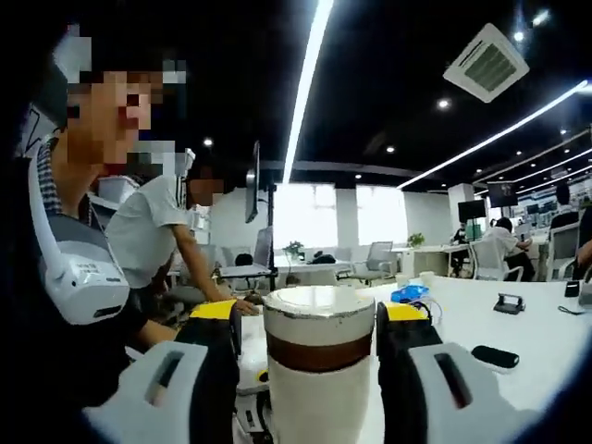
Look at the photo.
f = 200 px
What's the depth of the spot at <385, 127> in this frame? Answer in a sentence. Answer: From the lens, the spot at <385, 127> is about 2.92 meters away.
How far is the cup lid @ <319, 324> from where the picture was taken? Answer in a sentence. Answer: The cup lid @ <319, 324> lies at roughly 0.08 meters from the camera.
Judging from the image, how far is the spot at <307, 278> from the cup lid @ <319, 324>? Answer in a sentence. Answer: The direct distance between the spot at <307, 278> and the cup lid @ <319, 324> works out to 3.07 meters.
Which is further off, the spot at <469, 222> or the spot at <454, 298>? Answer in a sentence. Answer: Between the spot at <469, 222> and the spot at <454, 298>, the greater distance from the camera belongs to the spot at <469, 222>.
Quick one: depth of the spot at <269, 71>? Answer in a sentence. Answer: The z-distance from the camera to the spot at <269, 71> is 1.85 meters.
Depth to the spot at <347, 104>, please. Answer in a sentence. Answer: From where the picture was taken, the spot at <347, 104> is about 2.48 meters away.
